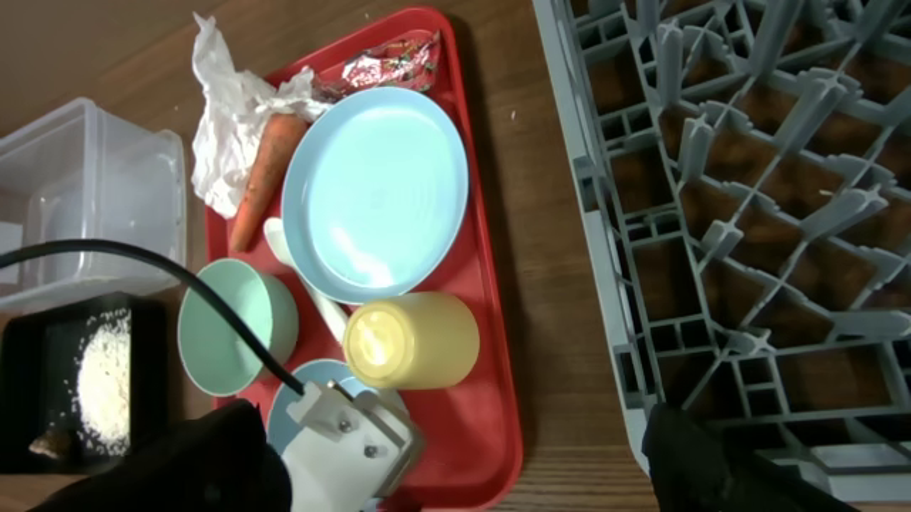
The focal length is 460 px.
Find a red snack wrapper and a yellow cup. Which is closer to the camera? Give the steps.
Red snack wrapper: pixel (396, 64), depth ≈ 40.3 cm
Yellow cup: pixel (413, 340), depth ≈ 28.2 cm
Comparison: 28.2 < 40.3
Closer to the camera: yellow cup
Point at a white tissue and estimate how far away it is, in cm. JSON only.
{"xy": [245, 100], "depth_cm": 42.5}
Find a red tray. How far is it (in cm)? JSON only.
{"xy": [463, 477], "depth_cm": 34.2}
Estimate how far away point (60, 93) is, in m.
0.67
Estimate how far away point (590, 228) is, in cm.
22.6
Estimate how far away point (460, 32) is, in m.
0.39
